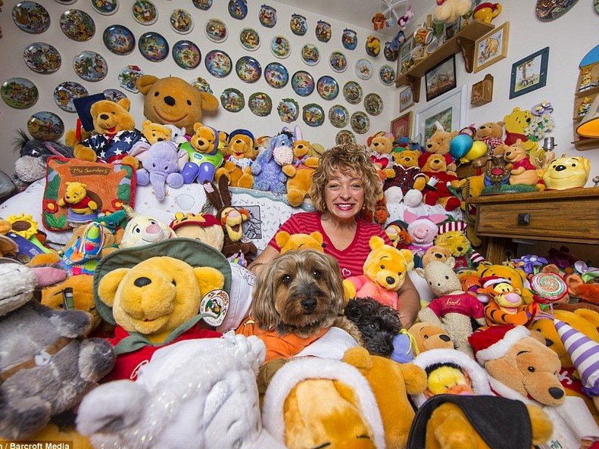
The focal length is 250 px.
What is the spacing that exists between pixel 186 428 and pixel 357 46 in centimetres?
358

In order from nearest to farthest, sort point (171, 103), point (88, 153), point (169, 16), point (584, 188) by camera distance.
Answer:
point (584, 188) → point (88, 153) → point (171, 103) → point (169, 16)

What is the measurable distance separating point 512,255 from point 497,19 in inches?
74.6

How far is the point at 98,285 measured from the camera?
71 cm

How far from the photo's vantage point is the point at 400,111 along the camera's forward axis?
10.2 ft

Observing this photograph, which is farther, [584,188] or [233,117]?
[233,117]

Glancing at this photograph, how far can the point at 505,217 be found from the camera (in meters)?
1.55

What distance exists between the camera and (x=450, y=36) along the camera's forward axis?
2381mm

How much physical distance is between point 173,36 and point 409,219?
2566 millimetres

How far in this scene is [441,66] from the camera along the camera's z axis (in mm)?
2561

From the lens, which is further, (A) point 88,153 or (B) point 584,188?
(A) point 88,153

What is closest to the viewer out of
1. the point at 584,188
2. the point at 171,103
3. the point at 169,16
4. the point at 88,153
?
the point at 584,188

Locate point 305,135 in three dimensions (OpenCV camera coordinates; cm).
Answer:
(6, -96, 277)

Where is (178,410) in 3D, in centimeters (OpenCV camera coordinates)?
(-18, 28, 38)

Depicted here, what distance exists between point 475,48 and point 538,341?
253 centimetres

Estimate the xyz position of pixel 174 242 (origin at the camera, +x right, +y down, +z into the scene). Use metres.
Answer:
(-0.41, 0.06, 0.81)

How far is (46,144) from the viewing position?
1.56m

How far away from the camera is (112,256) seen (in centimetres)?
75

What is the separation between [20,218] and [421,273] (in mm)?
2051

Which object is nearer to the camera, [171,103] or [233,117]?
[171,103]

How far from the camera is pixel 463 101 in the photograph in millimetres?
2364

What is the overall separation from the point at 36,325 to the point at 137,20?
2.70 m

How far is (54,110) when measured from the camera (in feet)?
6.26
